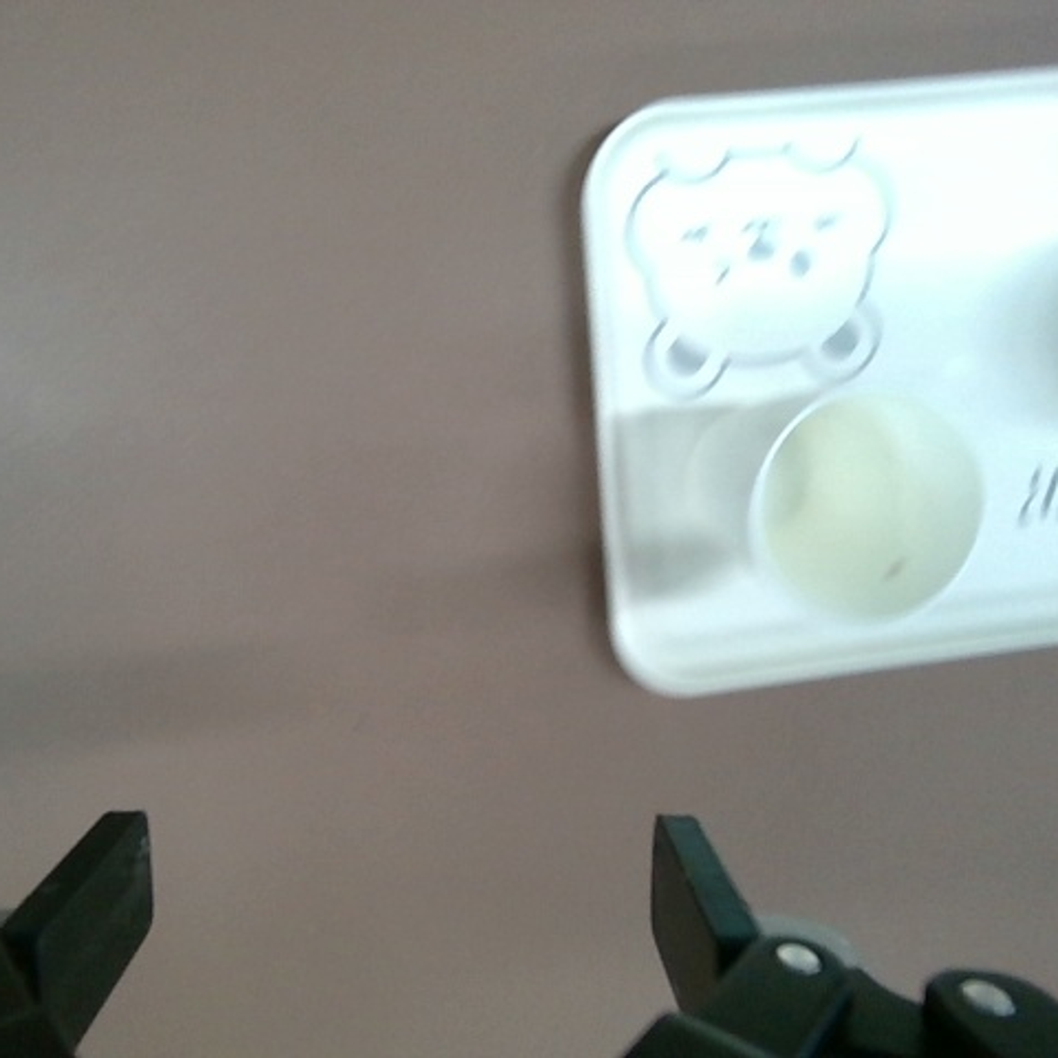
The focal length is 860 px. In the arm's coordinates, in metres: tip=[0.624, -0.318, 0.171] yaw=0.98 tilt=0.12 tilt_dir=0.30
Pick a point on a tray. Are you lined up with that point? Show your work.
Tray: pixel (713, 640)
Spot straight below the gripper: (385, 623)
Gap right in the picture ~ 0.133 m
Gap up in the picture ~ -0.012 m
Picture right, in the arm's axes = (cos(yaw), sin(yaw)) = (cos(0.98), sin(0.98)) = (0.557, 0.830)
Picture up, in the arm's axes = (-sin(yaw), cos(yaw)) = (-0.830, 0.557)
Move = gap right * picture right + gap up * picture up = 0.133 * (0.557, 0.830) + (-0.012) * (-0.830, 0.557) = (0.084, 0.104) m
Goal = tip + move = (0.624, -0.318) + (0.084, 0.104) = (0.708, -0.214) m
Length of the move = sqrt(0.084**2 + 0.104**2) = 0.134 m
Lined up (within 0.02 m)? 0.134 >= 0.02, so no
